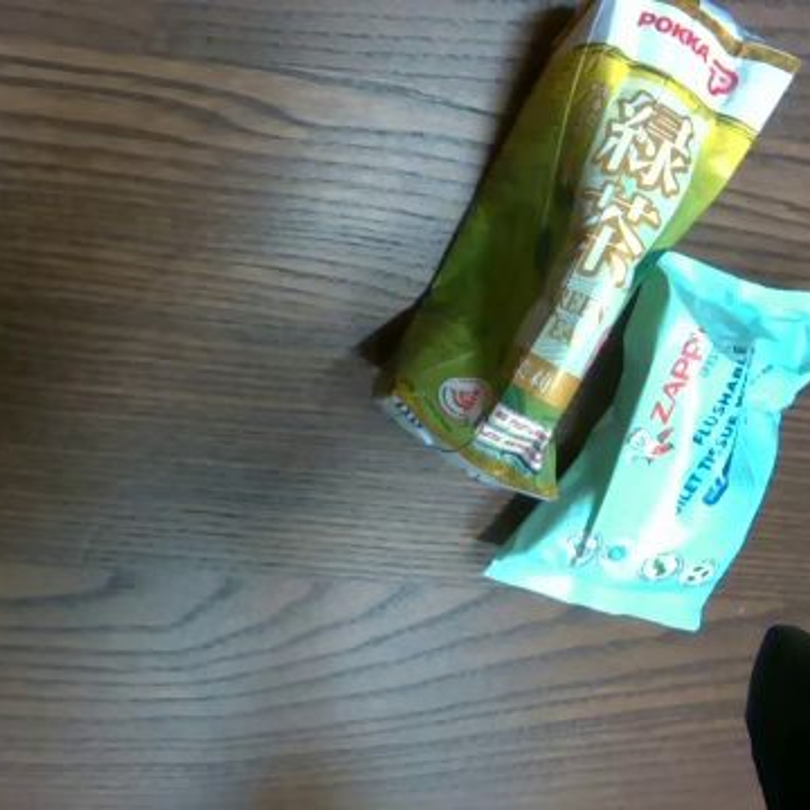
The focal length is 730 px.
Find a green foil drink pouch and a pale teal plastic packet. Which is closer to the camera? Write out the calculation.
Green foil drink pouch: pixel (658, 91), depth ~ 17.2 cm
Pale teal plastic packet: pixel (624, 550), depth ~ 23.2 cm
Compare the depths: 17.2 < 23.2
Closer: green foil drink pouch
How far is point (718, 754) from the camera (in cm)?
30.1
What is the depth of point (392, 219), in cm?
22.4
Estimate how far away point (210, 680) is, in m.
0.265
